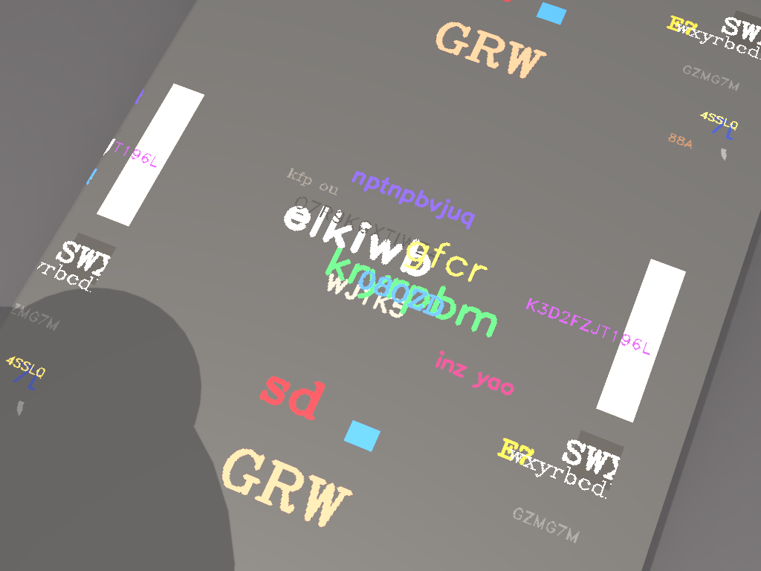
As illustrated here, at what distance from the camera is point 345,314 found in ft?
0.91

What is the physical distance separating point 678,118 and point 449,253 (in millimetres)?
66

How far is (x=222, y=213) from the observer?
28.8cm

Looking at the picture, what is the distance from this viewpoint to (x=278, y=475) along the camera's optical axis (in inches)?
10.29

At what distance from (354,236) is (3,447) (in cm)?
8.8

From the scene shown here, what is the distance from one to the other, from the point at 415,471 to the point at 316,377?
29mm

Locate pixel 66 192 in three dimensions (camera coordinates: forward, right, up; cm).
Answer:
(30.3, -7.5, 2.2)

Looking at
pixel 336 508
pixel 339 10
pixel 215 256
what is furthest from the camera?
pixel 339 10

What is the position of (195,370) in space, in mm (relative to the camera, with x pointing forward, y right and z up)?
(271, -39, -18)

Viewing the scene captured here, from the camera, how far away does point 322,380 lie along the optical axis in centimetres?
27.1

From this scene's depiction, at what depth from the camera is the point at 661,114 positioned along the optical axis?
301 millimetres

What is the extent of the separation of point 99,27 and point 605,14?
0.13m

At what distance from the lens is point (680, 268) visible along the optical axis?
0.28 meters

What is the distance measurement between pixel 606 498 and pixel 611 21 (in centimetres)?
12.0

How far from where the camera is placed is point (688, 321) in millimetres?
278

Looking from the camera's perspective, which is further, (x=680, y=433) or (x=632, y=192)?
(x=632, y=192)

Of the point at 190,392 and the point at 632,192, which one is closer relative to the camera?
the point at 190,392

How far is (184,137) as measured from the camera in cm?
29.6

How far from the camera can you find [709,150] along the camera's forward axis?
0.30 m

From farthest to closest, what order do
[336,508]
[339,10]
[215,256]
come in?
[339,10], [215,256], [336,508]

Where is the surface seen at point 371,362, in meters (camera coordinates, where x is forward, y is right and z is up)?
(0.272, -0.002, -0.016)

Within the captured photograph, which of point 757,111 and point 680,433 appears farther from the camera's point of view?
point 757,111

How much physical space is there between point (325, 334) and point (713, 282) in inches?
3.41
